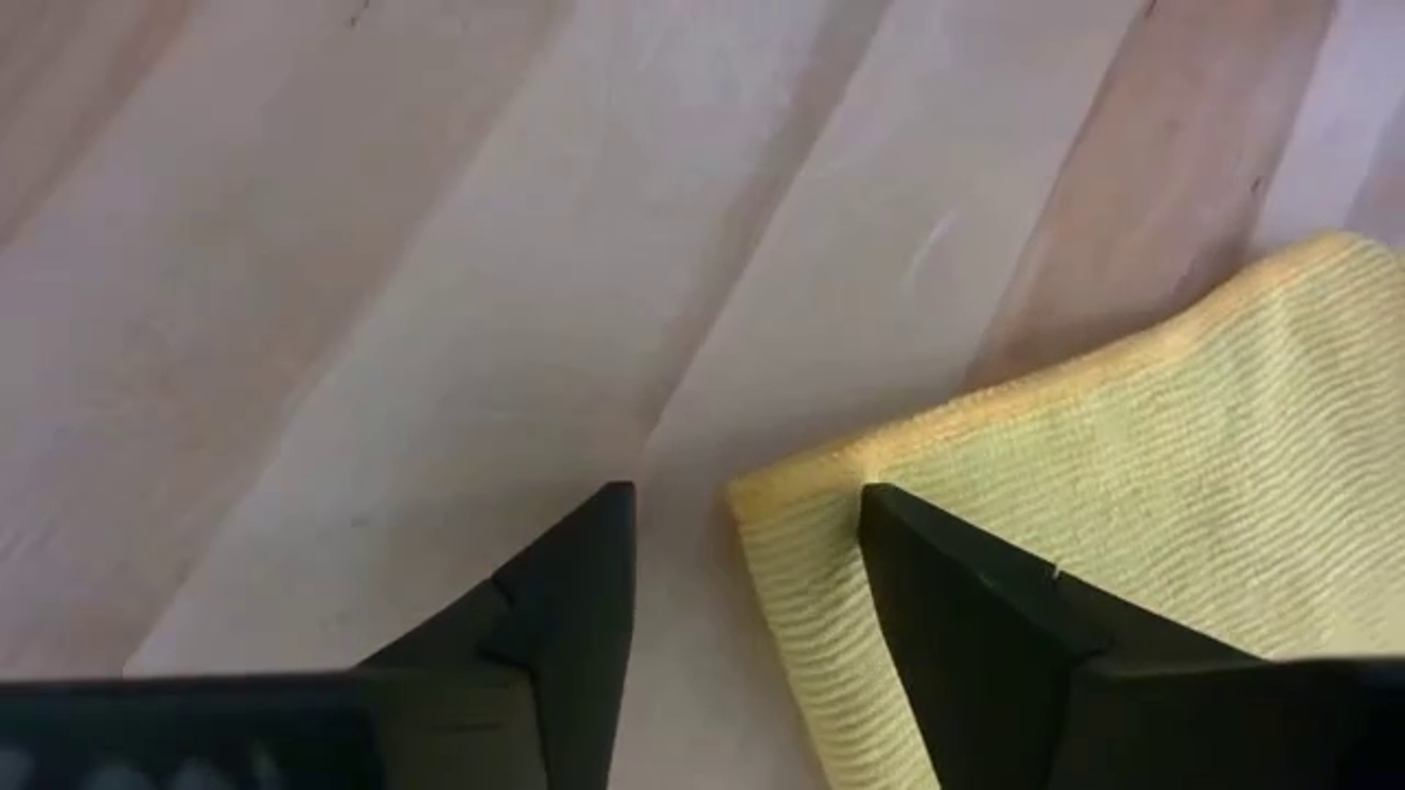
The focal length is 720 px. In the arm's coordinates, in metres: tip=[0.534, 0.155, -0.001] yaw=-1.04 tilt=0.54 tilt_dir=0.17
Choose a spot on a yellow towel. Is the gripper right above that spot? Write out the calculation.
Yellow towel: pixel (1182, 461)
Going straight down, the gripper lands at: (766, 515)
Error right in the picture ≈ 0.072 m
Error up in the picture ≈ 0.009 m
Picture right, in the arm's axes = (cos(yaw), sin(yaw)) = (cos(-1.04), sin(-1.04)) = (0.506, -0.862)
Picture up, in the arm's axes = (-sin(yaw), cos(yaw)) = (0.862, 0.506)
Move = error right · picture right + error up · picture up = 0.072 · (0.506, -0.862) + 0.009 · (0.862, 0.506) = (0.044, -0.058) m
New position = tip + move = (0.534, 0.155) + (0.044, -0.058) = (0.578, 0.097) m
Length of the move = √(0.044² + (-0.058)²) = 0.073 m
Lined up (within 0.02 m)? 0.073 ≥ 0.02, so no
